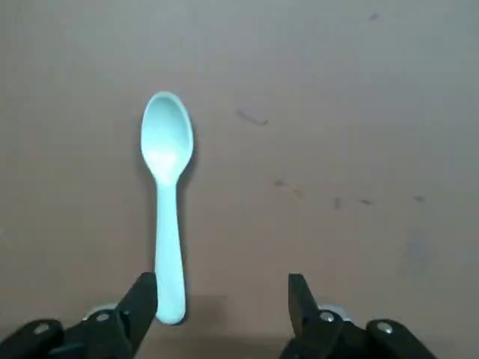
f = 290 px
What is the full left/right, up/down, forward/back move of the jaws toward the spoon near (167, 131)? left 3.8 cm, then up 8.2 cm, then forward 3.8 cm
